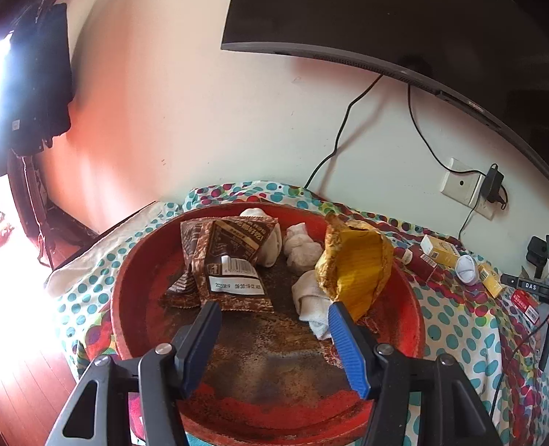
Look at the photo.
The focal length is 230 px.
the spot at (142, 92) camera distance - 21 inches.
the spot at (133, 88) z-depth - 21 inches.
far object the spot at (300, 94) vs the spot at (286, 394) - The spot at (300, 94).
the spot at (331, 208)-the spot at (245, 175) closer to camera - The spot at (331, 208).
camera-to-spot at (287, 122) distance - 18 inches.
